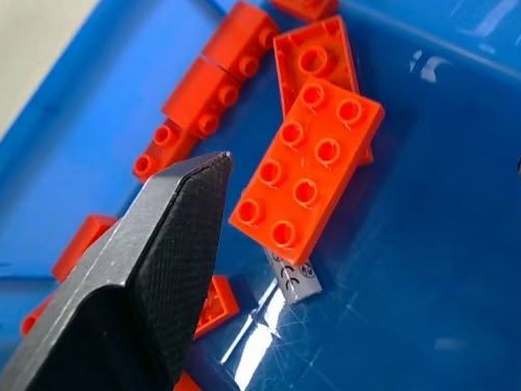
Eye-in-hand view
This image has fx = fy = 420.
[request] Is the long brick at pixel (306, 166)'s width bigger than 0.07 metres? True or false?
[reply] False
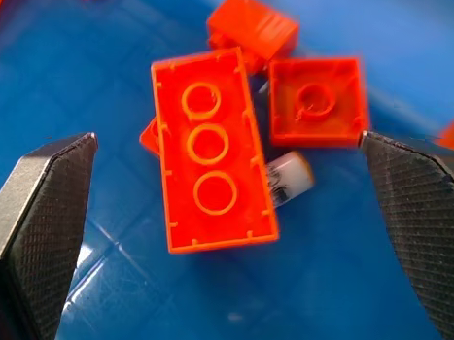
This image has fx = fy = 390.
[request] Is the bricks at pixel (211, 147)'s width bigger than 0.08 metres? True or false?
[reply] False
